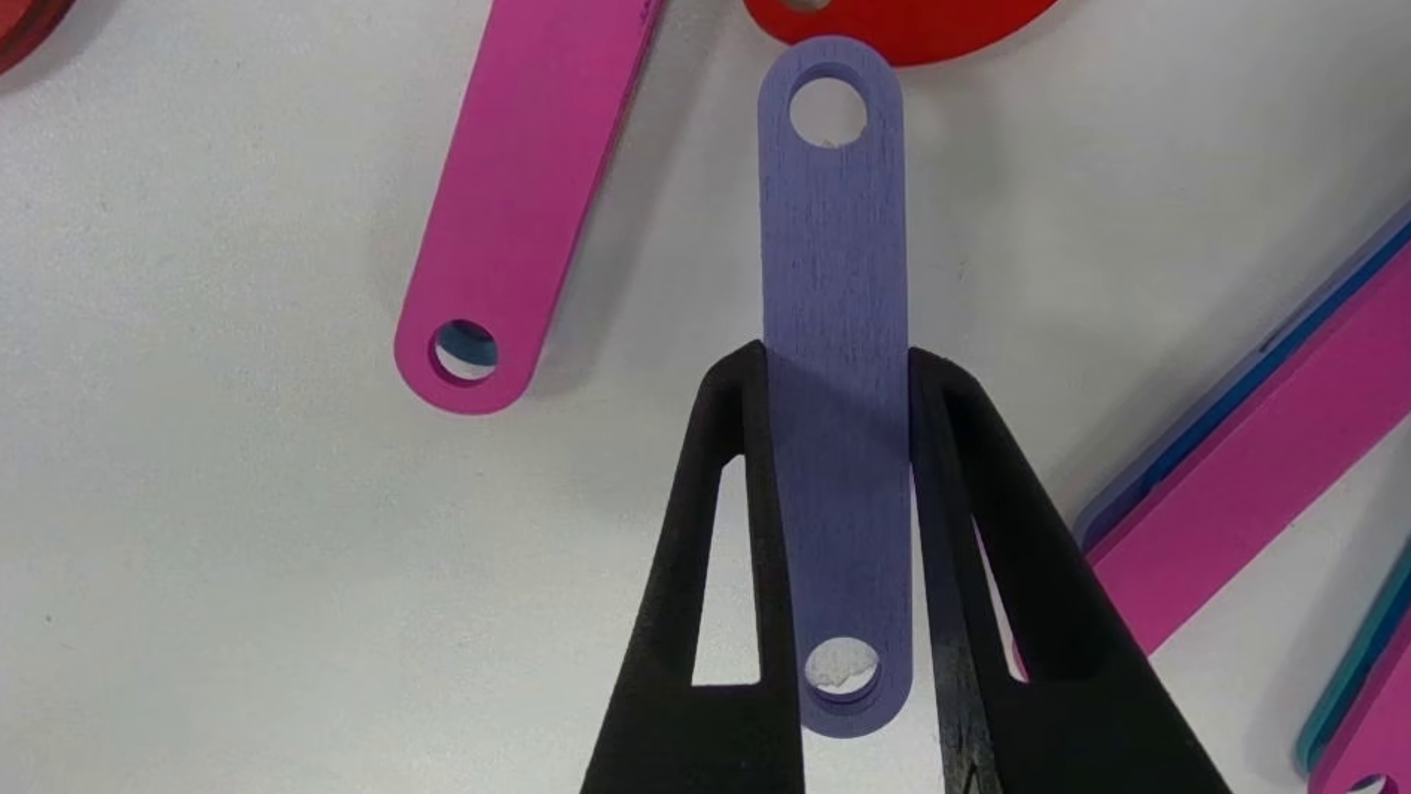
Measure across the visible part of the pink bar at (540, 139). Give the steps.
Real span ≈ 2.0 cm
Edges: (461, 112), (607, 162)
Span in the image = √((607 - 461)² + (162 - 112)²) = 154 px
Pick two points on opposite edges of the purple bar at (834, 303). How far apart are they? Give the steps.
Real span ≈ 9.0 cm
Edges: (829, 37), (844, 737)
Span in the image = √((844 - 829)² + (737 - 37)²) = 700 px
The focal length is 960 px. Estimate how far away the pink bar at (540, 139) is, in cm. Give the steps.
Distance = focal length · real span / span in the image = 960 · 2.0 / 154 = 12.5 cm
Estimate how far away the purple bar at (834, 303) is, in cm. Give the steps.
Distance = focal length · real span / span in the image = 960 · 9.0 / 700 = 12.3 cm
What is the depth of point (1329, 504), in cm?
16.4
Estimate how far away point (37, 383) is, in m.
0.143
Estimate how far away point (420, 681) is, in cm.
16.1
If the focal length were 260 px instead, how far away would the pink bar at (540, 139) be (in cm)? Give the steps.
Distance = focal length · real span / span in the image = 260 · 2.0 / 154 = 3.4 cm
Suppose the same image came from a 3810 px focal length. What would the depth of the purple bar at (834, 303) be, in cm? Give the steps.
Distance = focal length · real span / span in the image = 3810 · 9.0 / 700 = 49.0 cm
